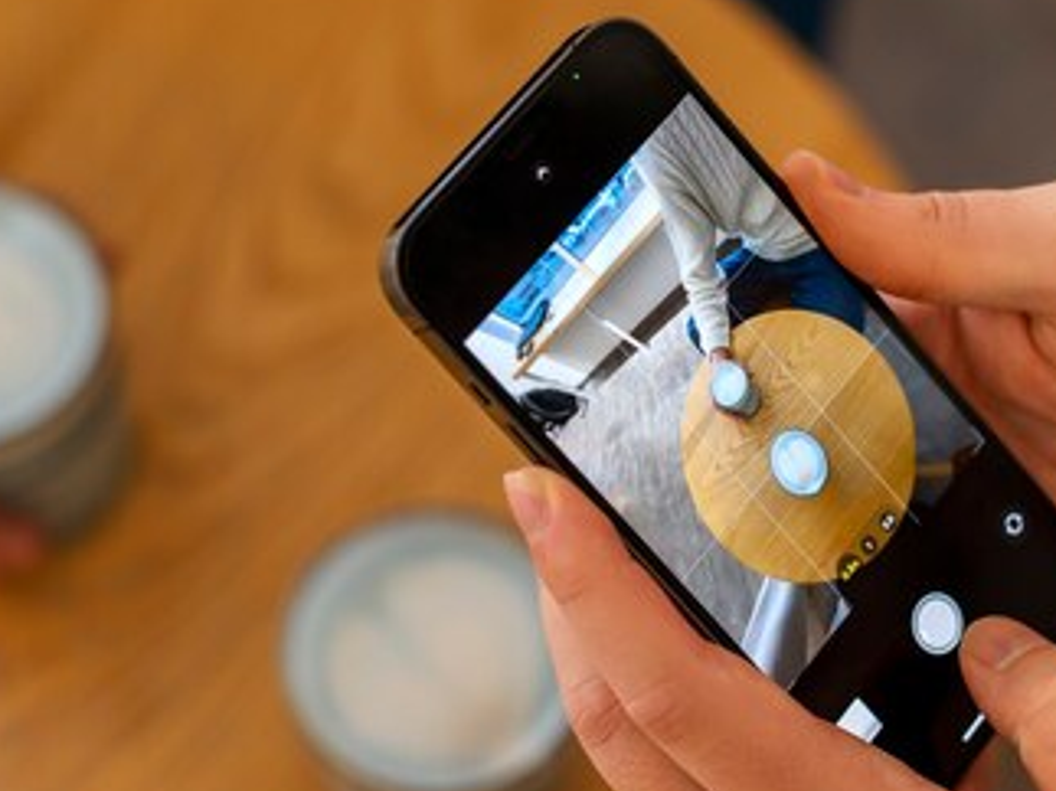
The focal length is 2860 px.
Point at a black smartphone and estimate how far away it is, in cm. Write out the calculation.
Location: (730, 393)
Opposite edges: (488, 125), (985, 740)
Span in pixels = sqrt((985 - 488)^2 + (740 - 125)^2) = 791 px
Physical span ≈ 13.8 cm
Distance = focal length * physical span / span in pixels = 2860 * 13.8 / 791 = 49.9 cm
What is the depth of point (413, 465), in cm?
64.1
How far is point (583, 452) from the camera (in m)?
0.489
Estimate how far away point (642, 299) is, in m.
0.494
